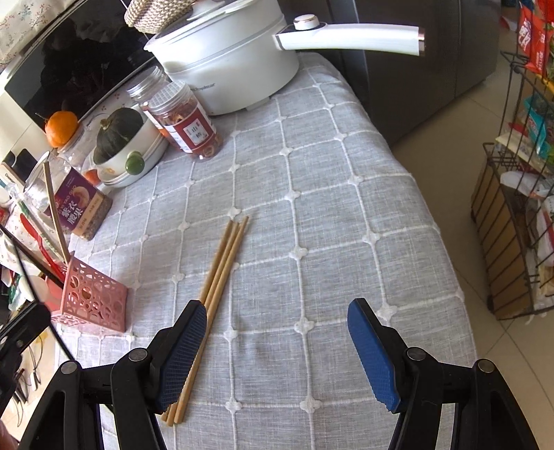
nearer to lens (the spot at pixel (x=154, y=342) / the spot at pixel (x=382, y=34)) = the spot at pixel (x=154, y=342)
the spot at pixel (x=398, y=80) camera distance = 18 inches
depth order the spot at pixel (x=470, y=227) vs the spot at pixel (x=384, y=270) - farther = the spot at pixel (x=470, y=227)
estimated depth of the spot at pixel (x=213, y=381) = 8 inches
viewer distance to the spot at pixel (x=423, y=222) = 9 inches
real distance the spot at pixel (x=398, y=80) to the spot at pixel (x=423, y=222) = 17 inches
